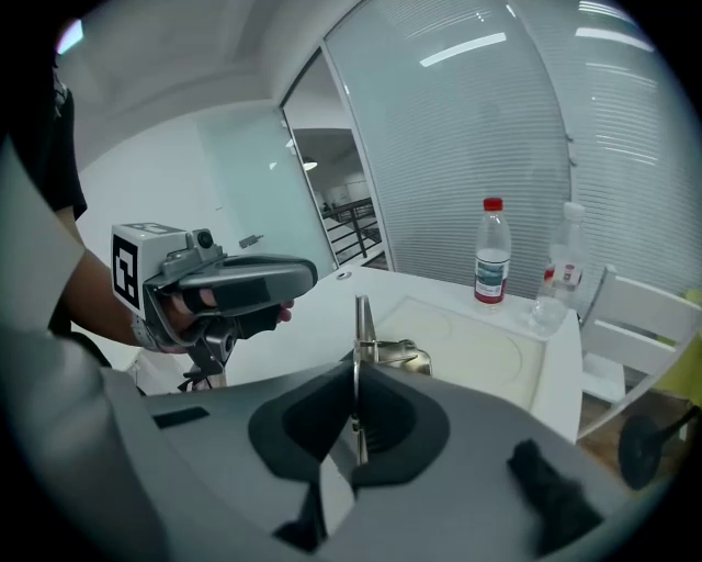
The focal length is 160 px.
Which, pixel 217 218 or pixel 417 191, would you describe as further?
pixel 217 218

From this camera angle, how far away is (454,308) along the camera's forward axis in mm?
343

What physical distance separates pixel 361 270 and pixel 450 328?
1.561ft

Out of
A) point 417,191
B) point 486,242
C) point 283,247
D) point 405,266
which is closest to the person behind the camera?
point 486,242

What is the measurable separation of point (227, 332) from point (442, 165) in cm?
103.4

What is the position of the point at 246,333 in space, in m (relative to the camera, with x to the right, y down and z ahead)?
(-0.113, 0.056, 0.151)

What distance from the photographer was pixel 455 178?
2.257ft

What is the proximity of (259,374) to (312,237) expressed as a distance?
1.658 metres

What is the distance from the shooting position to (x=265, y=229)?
1484mm

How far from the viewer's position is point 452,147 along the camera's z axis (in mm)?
610

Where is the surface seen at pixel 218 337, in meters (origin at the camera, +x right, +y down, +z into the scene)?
(-0.123, 0.052, 0.121)

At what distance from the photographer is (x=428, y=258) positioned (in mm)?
1064

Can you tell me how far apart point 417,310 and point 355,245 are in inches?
99.98

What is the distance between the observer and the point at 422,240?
1.029 metres

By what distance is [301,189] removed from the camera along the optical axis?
1.621 metres

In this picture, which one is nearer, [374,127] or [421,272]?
[374,127]

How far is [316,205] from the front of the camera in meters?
1.767
